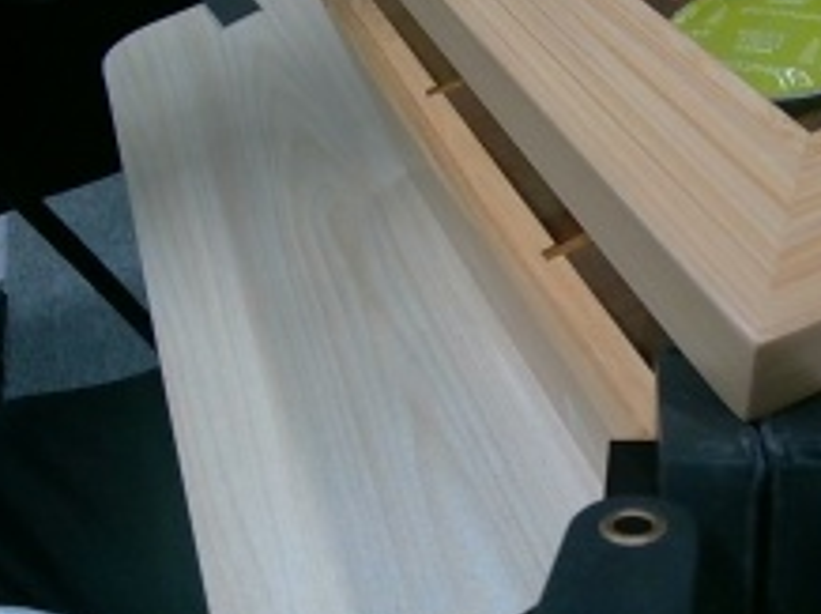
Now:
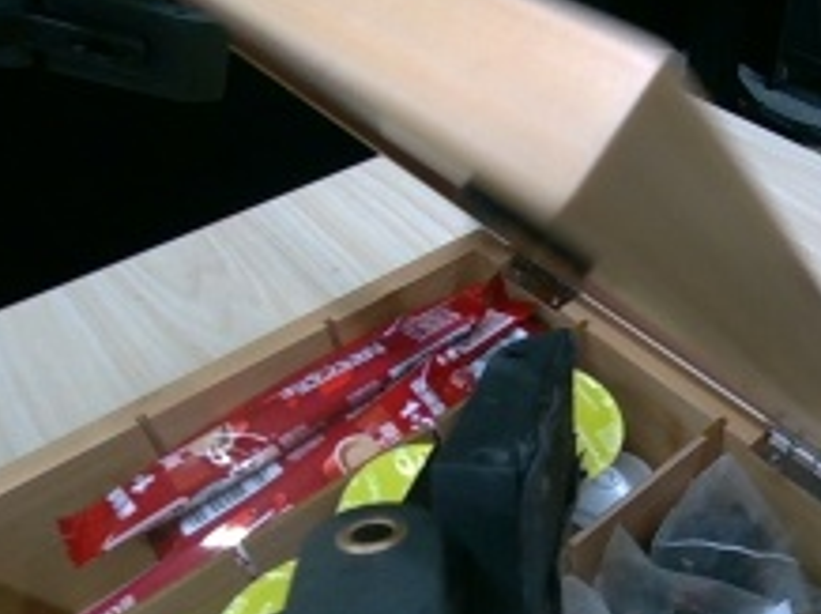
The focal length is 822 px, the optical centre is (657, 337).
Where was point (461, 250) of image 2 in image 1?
out of view
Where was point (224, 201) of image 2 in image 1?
out of view
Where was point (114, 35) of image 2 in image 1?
out of view
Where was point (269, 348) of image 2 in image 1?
out of view
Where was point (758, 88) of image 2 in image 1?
out of view
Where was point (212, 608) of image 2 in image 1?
hidden
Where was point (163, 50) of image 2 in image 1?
out of view
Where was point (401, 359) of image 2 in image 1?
out of view
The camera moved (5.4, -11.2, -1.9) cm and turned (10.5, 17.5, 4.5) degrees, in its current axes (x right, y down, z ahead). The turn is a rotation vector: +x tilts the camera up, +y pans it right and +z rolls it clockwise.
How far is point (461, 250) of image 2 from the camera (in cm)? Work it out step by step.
Match in image 1: out of view, so can't triangulate
Estimated depth ≈ 34.3 cm
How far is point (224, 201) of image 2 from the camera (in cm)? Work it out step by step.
Match in image 1: out of view, so can't triangulate
Estimated depth ≈ 103.6 cm
